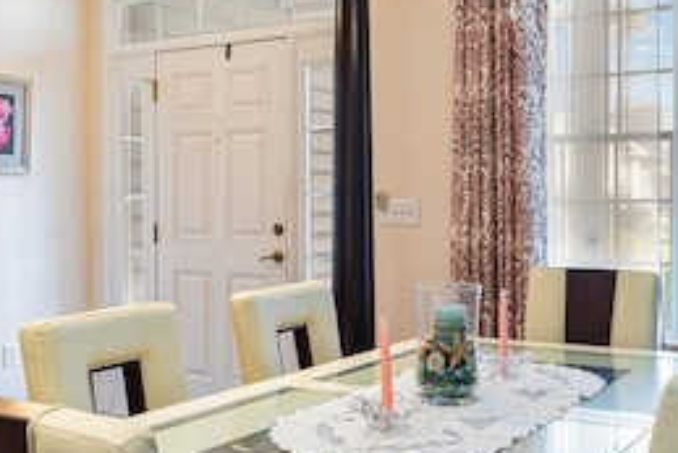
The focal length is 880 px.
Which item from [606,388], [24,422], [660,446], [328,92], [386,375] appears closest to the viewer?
[24,422]

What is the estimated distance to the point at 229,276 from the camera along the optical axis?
4769mm

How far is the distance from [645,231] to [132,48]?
3.10m

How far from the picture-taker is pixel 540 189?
3640 millimetres

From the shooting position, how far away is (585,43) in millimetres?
3586

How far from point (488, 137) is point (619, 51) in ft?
2.05

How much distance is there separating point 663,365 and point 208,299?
2.97 metres

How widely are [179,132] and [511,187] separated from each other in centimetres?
211

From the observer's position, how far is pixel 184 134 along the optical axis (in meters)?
4.95

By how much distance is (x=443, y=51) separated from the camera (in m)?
4.00

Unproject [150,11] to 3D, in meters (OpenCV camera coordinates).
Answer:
(-1.07, -1.22, 5.13)

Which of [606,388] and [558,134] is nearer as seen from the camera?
[606,388]

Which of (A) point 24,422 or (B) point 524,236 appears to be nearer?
(A) point 24,422

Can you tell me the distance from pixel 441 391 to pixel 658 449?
0.73m

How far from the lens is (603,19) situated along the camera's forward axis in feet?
11.6

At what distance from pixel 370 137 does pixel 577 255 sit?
1.01m

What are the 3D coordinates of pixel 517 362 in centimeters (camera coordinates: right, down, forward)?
(47, 36, 228)

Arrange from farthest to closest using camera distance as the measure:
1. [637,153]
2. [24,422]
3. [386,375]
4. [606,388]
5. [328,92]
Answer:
1. [328,92]
2. [637,153]
3. [606,388]
4. [386,375]
5. [24,422]

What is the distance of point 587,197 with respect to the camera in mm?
3595

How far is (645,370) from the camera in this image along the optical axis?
2.28 meters

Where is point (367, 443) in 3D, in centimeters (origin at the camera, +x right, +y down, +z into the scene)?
(5, 38, 154)

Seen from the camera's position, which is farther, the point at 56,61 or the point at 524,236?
the point at 56,61

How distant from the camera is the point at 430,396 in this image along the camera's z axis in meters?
1.88
